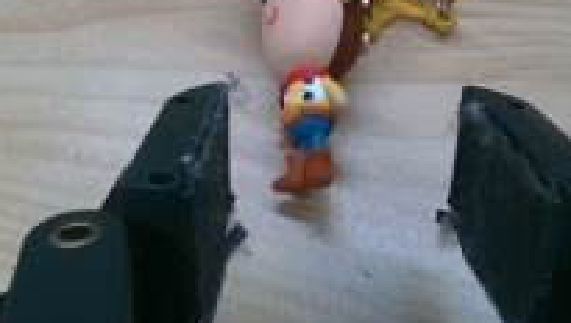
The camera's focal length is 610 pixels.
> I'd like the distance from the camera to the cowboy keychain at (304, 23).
approx. 130 mm
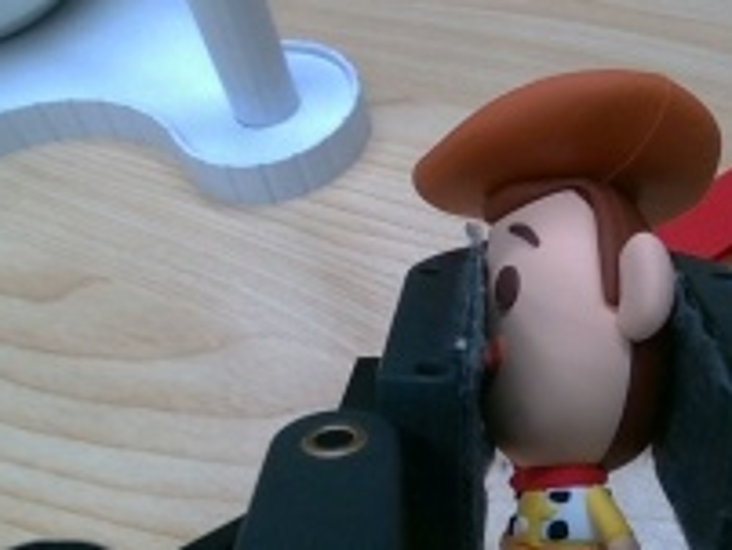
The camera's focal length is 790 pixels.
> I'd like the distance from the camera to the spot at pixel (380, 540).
approx. 61 mm
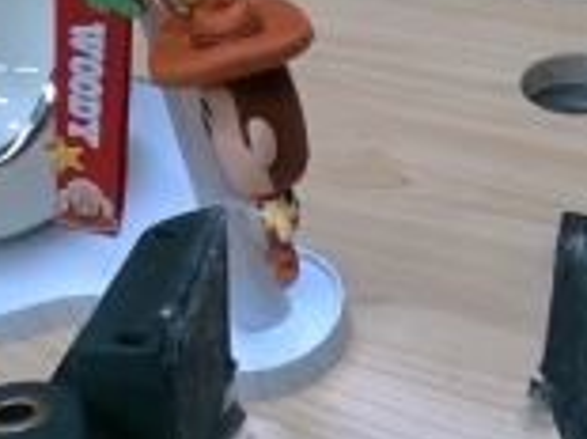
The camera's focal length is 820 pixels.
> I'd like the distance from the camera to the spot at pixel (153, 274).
approx. 90 mm
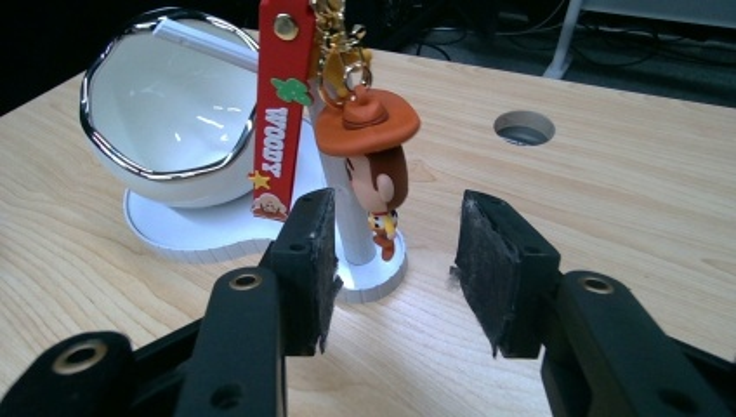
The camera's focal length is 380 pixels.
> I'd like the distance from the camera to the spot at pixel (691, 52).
approx. 1474 mm
